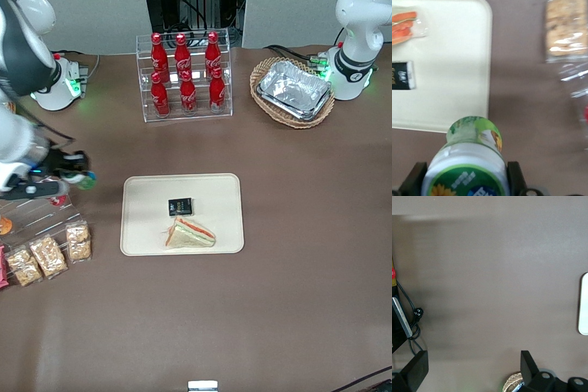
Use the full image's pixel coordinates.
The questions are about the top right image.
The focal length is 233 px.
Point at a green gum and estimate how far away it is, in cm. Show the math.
Pixel: (467, 183)
Edges: (425, 175), (506, 175)
Apparent size = 506 - 425 = 81 px
Physical size ≈ 4.7 cm
Depth = focal length × physical size / apparent size = 233 × 4.7 / 81 = 13.5 cm
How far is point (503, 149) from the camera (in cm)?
48.6
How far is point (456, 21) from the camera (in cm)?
42.3
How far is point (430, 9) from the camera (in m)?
0.421
